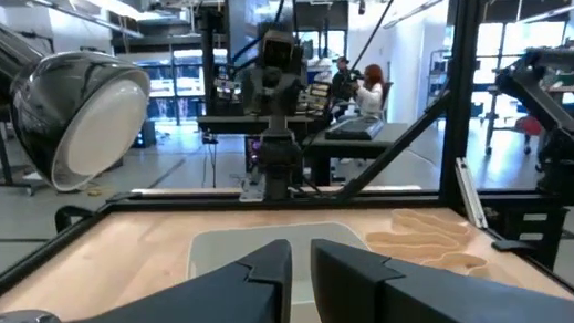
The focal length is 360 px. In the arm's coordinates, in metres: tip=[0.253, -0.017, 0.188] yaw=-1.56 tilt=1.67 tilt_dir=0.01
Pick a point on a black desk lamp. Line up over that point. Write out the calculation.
Black desk lamp: pixel (85, 110)
Spot straight below the gripper: below the image
Gap right in the image ≈ -0.148 m
Gap up in the image ≈ 0.180 m
Image right, in the arm's axes = (cos(yaw), sin(yaw)) = (cos(-1.56), sin(-1.56)) = (0.011, -1.000)
Image up, in the arm's axes = (-sin(yaw), cos(yaw)) = (1.000, 0.011)
Move = gap right × image right + gap up × image up = -0.148 × (0.011, -1.000) + 0.180 × (1.000, 0.011) = (0.178, 0.150) m
Target = tip + move = (0.253, -0.017) + (0.178, 0.150) = (0.431, 0.133) m
Length of the move = √(0.178² + 0.150²) = 0.233 m
Lined up to begin with (within 0.02 m)? 0.233 ≥ 0.02, so no
